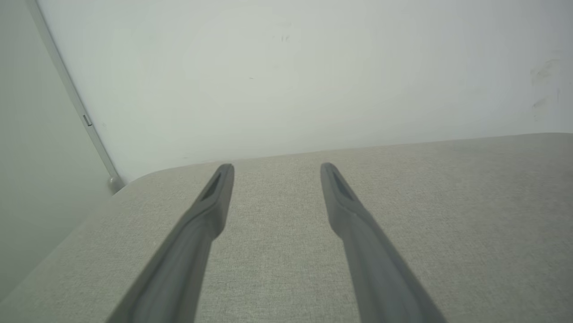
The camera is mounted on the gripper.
Along the camera's viewing axis, point (399, 183) is 345 millimeters out.
Along the camera's viewing axis, point (116, 56) is 613 millimeters out.
Along the camera's viewing axis, point (236, 301) is 213 millimeters out.
Along the camera's viewing axis, point (245, 237) is 282 millimeters out.
Along the camera's viewing axis, point (360, 252) is 66 millimeters out.
Along the camera's viewing axis, point (208, 235) is 79 millimeters out.
Along the camera's viewing axis, point (55, 177) is 583 millimeters out.
